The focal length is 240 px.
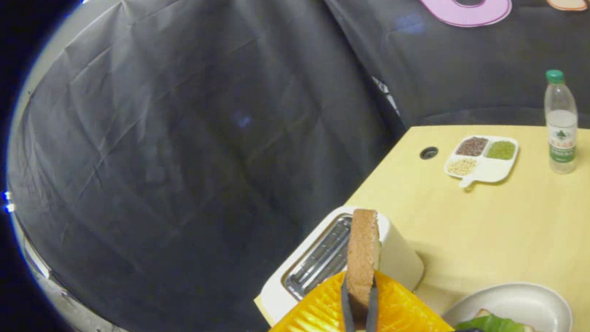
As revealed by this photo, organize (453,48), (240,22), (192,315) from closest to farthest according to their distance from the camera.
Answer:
(453,48) → (240,22) → (192,315)

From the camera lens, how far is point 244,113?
76.1 centimetres

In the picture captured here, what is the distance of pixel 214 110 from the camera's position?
2.404 feet

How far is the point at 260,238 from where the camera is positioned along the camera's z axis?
82.1 centimetres

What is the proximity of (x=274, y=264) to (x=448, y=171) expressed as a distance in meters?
0.72

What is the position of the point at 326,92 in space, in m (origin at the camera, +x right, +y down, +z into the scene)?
(0.096, -0.292, 0.793)

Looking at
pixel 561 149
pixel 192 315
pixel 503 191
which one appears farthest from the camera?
pixel 192 315

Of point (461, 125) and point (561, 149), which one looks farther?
point (461, 125)

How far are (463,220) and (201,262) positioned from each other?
2.765 ft

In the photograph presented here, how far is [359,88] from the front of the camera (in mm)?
782

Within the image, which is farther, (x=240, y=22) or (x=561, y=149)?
(x=240, y=22)

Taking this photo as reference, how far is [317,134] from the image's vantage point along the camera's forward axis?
82.3cm

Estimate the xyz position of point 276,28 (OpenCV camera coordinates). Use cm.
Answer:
(-10.7, -55.2, 71.8)

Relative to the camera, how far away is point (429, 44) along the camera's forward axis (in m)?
0.53

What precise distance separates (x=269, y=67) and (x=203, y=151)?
1.233ft

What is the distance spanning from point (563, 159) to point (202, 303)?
1243mm

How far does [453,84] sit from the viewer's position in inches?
21.88

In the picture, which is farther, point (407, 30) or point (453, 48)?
point (407, 30)

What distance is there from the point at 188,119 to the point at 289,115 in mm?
345

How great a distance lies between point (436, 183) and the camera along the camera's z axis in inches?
17.46

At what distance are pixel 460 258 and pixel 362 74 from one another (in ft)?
2.43

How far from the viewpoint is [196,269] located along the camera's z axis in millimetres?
774

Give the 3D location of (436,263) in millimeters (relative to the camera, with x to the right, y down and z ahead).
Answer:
(211, 176, 294)
